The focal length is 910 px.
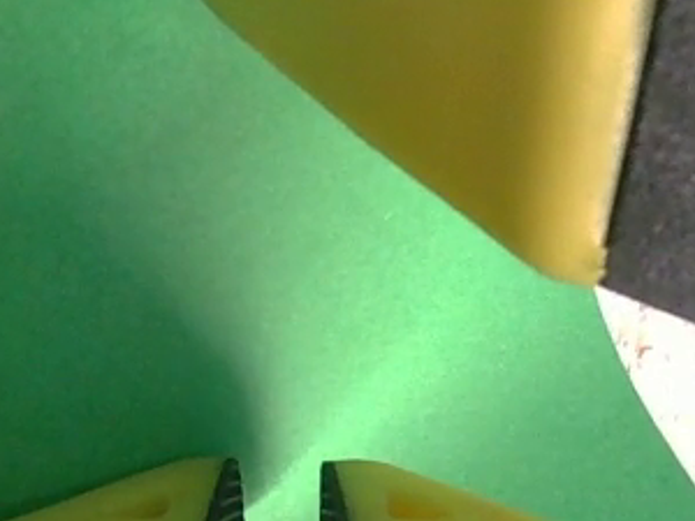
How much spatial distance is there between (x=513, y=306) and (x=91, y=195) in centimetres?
6.2

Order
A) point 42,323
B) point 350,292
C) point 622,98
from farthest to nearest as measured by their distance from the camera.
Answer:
1. point 350,292
2. point 42,323
3. point 622,98

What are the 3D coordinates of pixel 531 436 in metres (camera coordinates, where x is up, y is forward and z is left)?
(-0.023, 0.126, -0.024)

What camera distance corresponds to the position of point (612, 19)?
47 mm

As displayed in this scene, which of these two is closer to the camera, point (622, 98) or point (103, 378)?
point (622, 98)

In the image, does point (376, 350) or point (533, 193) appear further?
point (376, 350)

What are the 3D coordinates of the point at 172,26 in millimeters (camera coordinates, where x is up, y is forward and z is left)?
(19, 72, 14)

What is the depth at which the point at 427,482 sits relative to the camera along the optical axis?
3.34 inches

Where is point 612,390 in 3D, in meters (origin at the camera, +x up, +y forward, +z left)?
(-0.018, 0.136, -0.038)

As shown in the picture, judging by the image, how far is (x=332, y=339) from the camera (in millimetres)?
97

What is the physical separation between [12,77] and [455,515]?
5.1 centimetres

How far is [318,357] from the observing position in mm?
97

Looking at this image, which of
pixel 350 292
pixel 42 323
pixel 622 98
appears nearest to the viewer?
pixel 622 98

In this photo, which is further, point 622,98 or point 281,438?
point 281,438

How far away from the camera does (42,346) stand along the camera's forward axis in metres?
0.073

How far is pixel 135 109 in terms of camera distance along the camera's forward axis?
0.072 m

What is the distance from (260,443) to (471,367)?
0.101 ft

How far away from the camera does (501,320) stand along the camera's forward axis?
0.115 meters

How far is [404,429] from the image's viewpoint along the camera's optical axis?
0.359 feet

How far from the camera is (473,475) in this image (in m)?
0.121

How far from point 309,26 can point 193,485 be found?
1.69 inches
